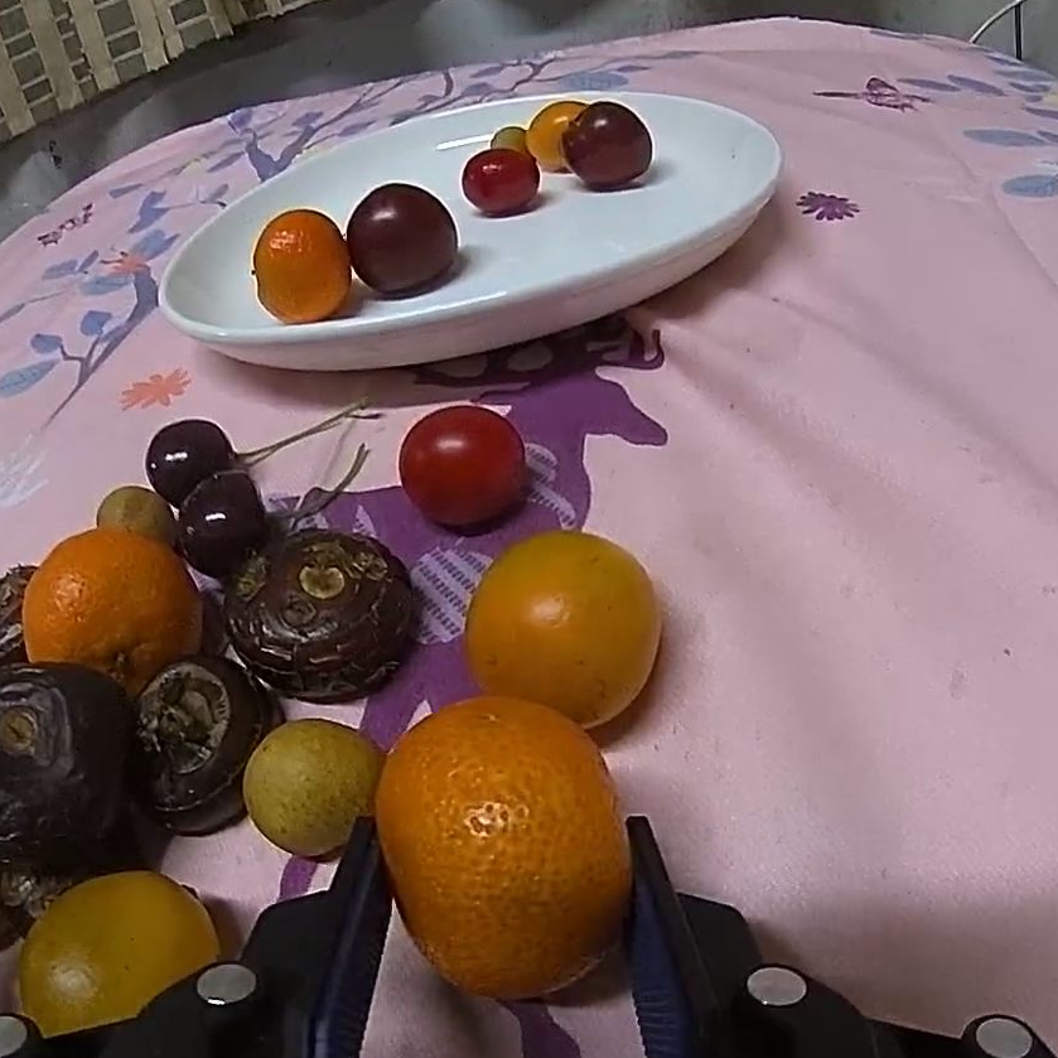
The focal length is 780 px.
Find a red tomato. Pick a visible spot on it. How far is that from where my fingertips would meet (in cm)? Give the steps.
Where the fingertips would meet: pixel (511, 858), depth ≈ 12.9 cm
Red tomato: pixel (463, 467), depth ≈ 18.1 cm
Ahead = object depth − fingertip depth = 18.1 − 12.9 = 5.2 cm
Right of the fingertips ≈ -1.1 cm
Down from the fingertips ≈ -7.8 cm
Distance = √(ahead² + right² + down²) = √(5.2² + (-1.1)² + (-7.8)²) = 9.4 cm
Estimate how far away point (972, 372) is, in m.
0.184
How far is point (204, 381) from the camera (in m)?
0.275
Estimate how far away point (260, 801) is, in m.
0.135
